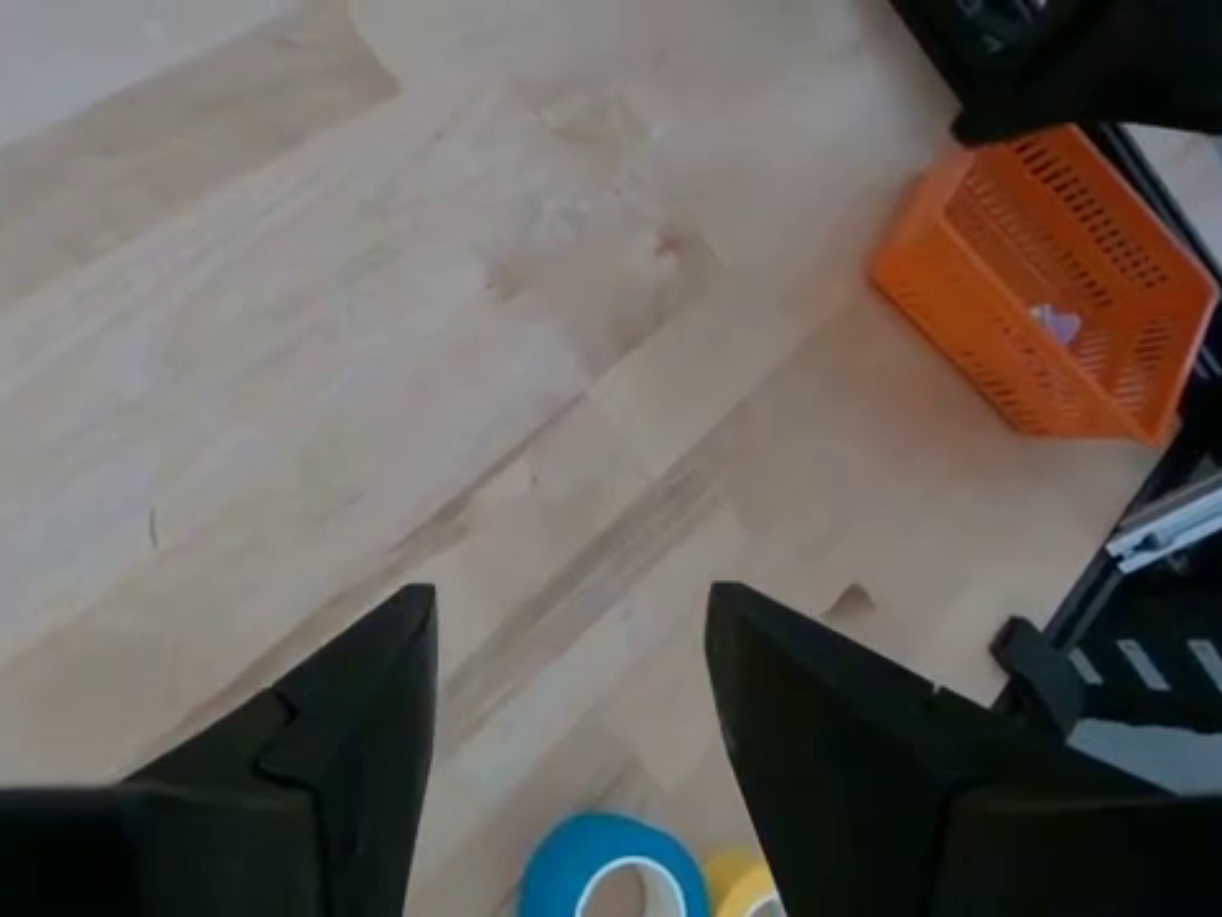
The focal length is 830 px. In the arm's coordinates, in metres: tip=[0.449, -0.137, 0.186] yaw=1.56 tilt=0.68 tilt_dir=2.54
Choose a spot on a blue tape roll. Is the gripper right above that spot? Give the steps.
Blue tape roll: at (602, 841)
Spot straight below the gripper: (297, 626)
Error right in the image ~ 0.101 m
Error up in the image ~ -0.073 m
Image right, in the arm's axes = (cos(yaw), sin(yaw)) = (cos(1.56), sin(1.56)) = (0.011, 1.000)
Image up, in the arm's axes = (-sin(yaw), cos(yaw)) = (-1.000, 0.011)
Move = error right * image right + error up * image up = 0.101 * (0.011, 1.000) + (-0.073) * (-1.000, 0.011) = (0.074, 0.100) m
Target = tip + move = (0.449, -0.137) + (0.074, 0.100) = (0.523, -0.037) m
Length of the move = sqrt(0.074**2 + 0.100**2) = 0.124 m
Lined up (within 0.02 m)? 0.124 >= 0.02, so no
